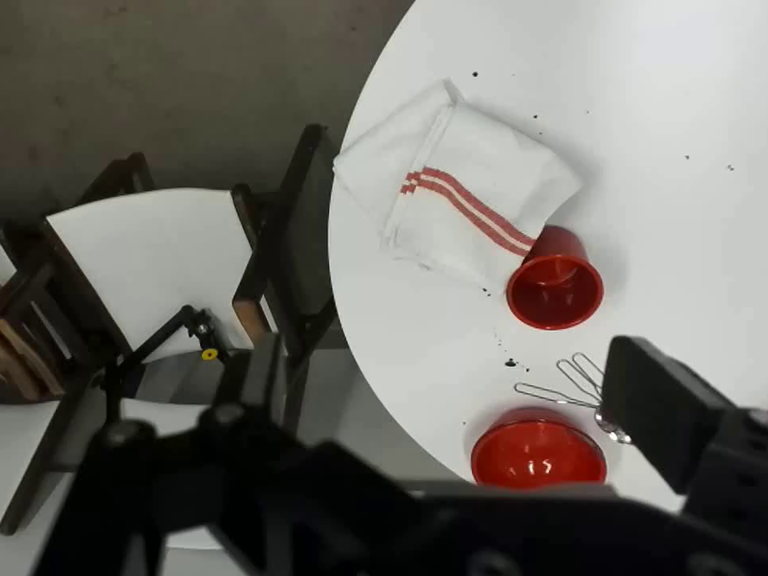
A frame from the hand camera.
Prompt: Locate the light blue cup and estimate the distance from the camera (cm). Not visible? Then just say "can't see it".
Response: can't see it

